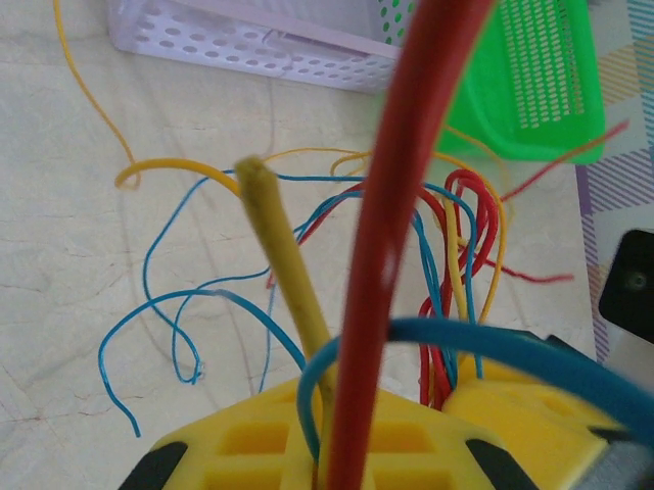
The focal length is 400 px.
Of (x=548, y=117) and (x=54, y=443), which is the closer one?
(x=54, y=443)

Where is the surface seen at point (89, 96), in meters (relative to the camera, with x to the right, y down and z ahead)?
(-0.142, -0.092, 0.244)

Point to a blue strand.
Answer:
[418,227]

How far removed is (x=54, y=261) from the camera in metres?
0.223

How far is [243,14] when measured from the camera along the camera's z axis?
0.721 feet

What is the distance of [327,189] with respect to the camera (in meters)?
0.340

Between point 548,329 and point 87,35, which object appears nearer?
point 87,35

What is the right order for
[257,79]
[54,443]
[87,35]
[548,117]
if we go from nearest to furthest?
[54,443] → [87,35] → [257,79] → [548,117]

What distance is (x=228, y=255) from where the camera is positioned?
0.927ft

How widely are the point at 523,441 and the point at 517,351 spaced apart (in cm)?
9.3

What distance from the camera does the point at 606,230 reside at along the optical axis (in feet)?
2.148

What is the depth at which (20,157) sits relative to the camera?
22.1 cm

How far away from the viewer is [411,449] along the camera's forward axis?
6.8cm

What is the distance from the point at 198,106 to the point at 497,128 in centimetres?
37.5

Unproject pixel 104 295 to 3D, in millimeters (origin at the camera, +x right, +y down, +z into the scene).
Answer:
(-128, 29, 236)

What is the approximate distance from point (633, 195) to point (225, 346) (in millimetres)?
678

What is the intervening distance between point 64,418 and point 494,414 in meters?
0.221

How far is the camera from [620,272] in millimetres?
166
